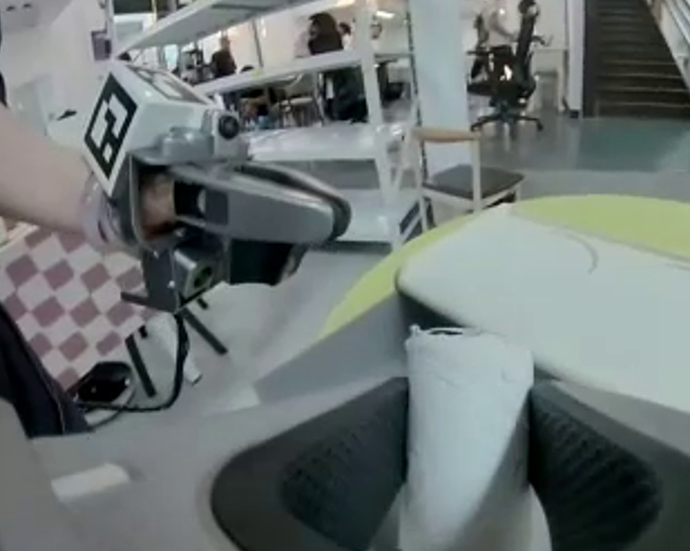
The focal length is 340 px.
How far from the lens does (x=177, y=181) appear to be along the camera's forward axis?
0.739ft

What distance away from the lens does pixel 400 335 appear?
10.17 inches

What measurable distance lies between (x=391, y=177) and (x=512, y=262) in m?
1.43

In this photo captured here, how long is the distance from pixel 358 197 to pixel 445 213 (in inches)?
24.84

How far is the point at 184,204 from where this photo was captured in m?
0.23

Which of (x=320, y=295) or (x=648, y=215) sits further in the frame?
(x=320, y=295)

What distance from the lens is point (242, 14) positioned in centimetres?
188.9

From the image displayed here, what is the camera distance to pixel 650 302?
14.5 centimetres

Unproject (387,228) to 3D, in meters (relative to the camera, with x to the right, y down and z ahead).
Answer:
(0.221, -0.251, 1.830)

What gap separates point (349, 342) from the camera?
0.25 metres

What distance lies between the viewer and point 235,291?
1.95m

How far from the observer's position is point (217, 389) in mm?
1409

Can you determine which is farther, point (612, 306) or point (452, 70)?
point (452, 70)

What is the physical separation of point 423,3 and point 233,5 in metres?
1.06

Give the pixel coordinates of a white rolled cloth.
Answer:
[465,436]

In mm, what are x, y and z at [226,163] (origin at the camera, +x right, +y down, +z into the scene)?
(-92, -80, 256)

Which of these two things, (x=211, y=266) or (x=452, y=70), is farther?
(x=452, y=70)

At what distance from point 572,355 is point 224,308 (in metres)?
1.85
